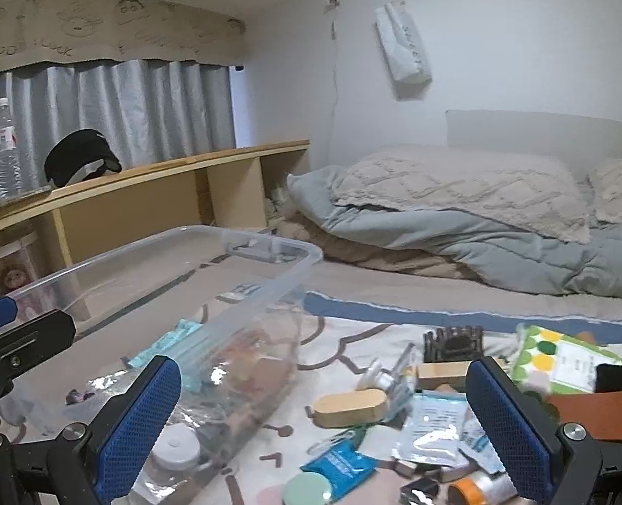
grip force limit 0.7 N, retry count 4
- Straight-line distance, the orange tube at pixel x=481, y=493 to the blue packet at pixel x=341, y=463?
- 0.148 m
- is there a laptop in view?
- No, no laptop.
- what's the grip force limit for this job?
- The grip force limit is 0.7 N.
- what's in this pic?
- A gripper's view over a bed with a clear plastic bin and a pile of small packets and toiletry-like items, with bedding and a wooden shelf behind.
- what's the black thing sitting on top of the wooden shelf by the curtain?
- A black cap or visor
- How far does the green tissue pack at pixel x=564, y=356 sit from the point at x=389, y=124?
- 1.085 m
